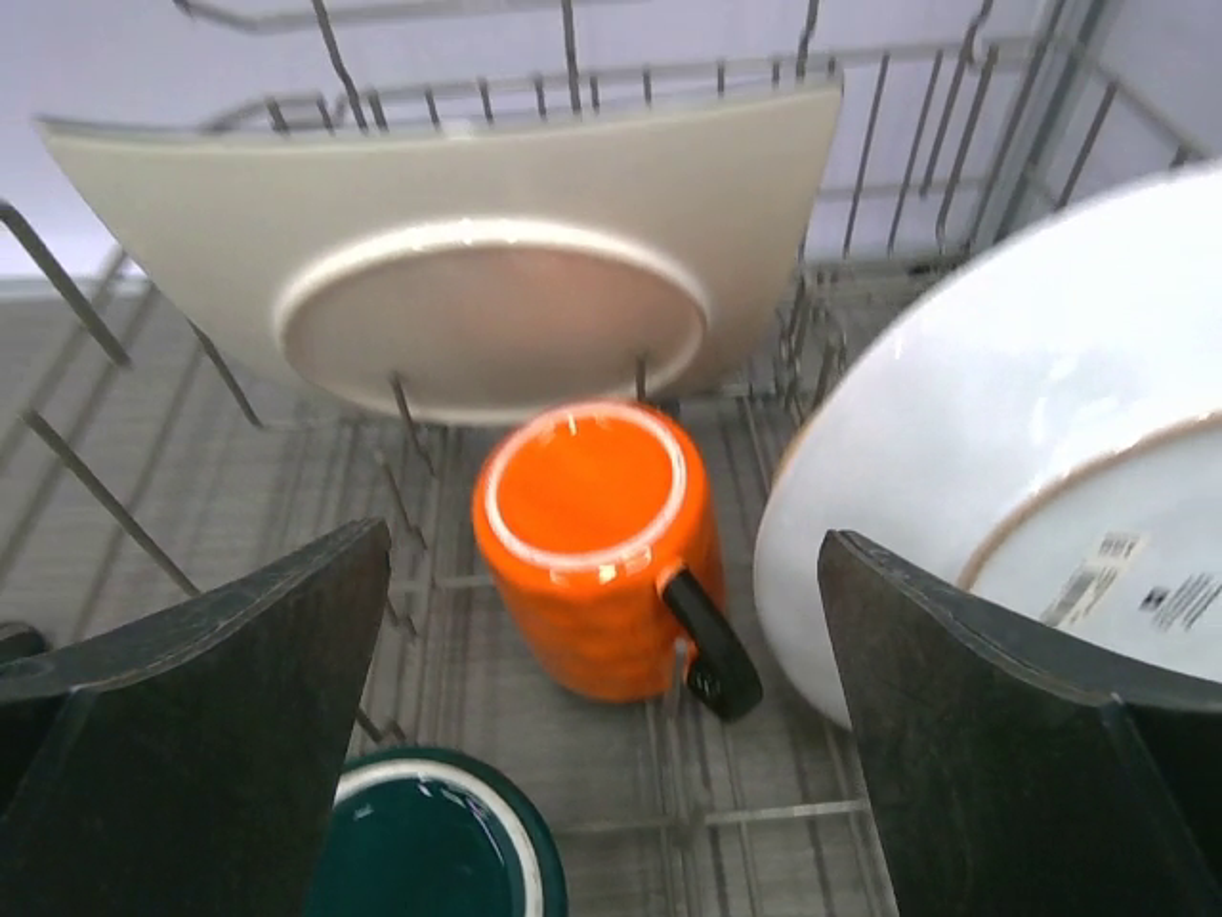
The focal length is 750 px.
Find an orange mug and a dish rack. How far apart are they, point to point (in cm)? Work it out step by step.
Orange mug: pixel (594, 480), depth ≈ 26.1 cm
Dish rack: pixel (575, 79), depth ≈ 39.8 cm
Gap across the image ≈ 21.1 cm
Depth gap = 39.8 - 26.1 = 13.7 cm
Distance = sqrt(gap across the image^2 + depth gap^2) = sqrt(21.1^2 + 13.7^2) = 25.2 cm
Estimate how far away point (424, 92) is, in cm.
39.7
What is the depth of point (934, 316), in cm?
17.3
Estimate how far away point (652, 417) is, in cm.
26.8
